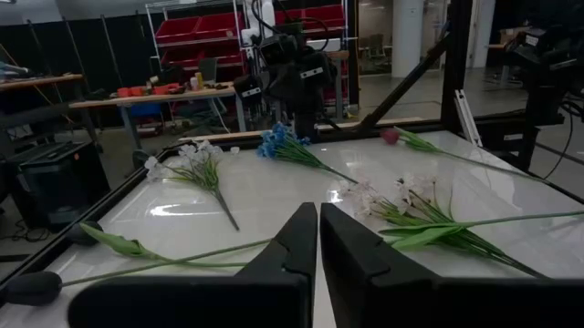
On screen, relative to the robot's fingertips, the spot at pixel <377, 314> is lower.
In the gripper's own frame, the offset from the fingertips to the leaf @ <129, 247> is 233 millimeters to the left, 182 millimeters down and 237 millimeters forward.
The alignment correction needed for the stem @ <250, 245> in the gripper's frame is 69 millimeters to the left and 178 millimeters down.
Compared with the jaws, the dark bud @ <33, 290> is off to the left.
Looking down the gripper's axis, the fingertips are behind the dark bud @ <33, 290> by 159 millimeters.
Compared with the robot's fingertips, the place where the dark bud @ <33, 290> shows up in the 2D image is lower.
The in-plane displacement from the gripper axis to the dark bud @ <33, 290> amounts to 298 millimeters to the left and 182 millimeters down.
